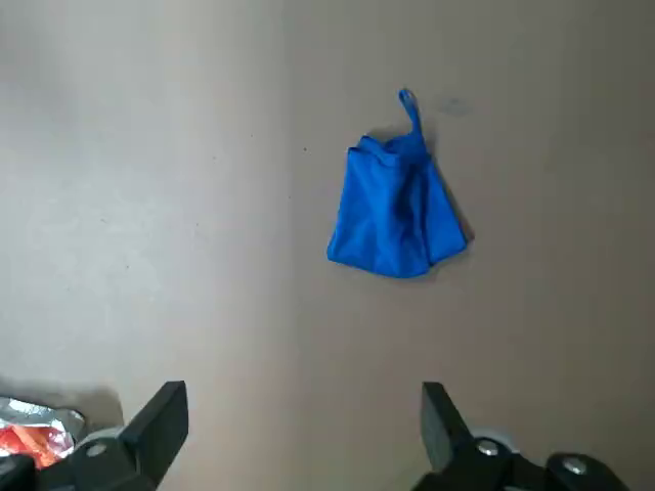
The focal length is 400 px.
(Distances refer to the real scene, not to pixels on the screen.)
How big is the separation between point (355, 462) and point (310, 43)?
0.544 metres

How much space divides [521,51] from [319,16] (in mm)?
206

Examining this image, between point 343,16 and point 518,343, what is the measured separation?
42.8cm

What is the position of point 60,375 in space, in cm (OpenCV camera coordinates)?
(-36.7, 17.6, 53.8)

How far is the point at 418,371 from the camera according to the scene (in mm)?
513

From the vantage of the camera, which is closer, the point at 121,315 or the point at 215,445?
the point at 121,315

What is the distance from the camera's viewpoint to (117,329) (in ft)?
1.682

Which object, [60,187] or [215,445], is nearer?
[60,187]

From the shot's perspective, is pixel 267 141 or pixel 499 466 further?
pixel 267 141

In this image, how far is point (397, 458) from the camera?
1.830 ft

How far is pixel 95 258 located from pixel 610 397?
0.679 meters

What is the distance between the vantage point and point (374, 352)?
0.507m

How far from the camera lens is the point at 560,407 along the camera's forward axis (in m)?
0.521

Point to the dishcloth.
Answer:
(394, 210)

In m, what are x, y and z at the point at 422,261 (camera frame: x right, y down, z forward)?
(0.105, 0.016, 0.447)

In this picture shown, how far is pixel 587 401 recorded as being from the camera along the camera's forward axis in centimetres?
51.6

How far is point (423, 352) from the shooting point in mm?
504

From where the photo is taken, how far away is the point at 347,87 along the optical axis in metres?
0.414
